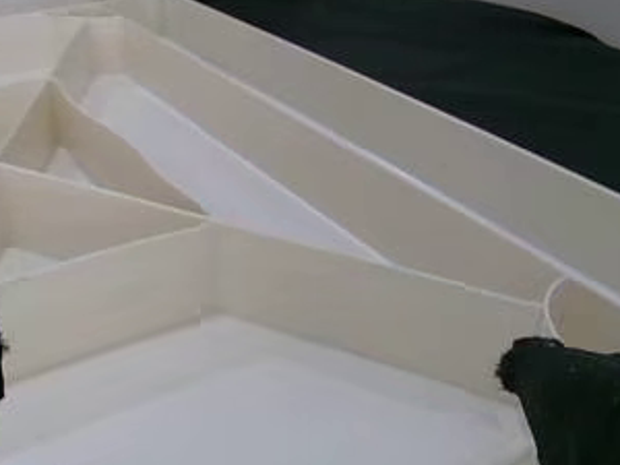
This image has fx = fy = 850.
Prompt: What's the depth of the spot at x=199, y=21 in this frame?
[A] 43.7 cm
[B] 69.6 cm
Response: [A] 43.7 cm

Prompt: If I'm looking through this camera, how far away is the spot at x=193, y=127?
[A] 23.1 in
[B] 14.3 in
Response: [B] 14.3 in

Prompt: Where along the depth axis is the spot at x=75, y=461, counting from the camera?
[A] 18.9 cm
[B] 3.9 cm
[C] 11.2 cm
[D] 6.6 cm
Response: [A] 18.9 cm

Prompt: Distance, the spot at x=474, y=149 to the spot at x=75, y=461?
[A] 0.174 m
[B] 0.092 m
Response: [A] 0.174 m

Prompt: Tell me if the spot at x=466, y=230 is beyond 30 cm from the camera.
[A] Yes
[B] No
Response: [B] No

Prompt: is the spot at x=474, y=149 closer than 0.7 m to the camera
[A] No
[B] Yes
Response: [B] Yes

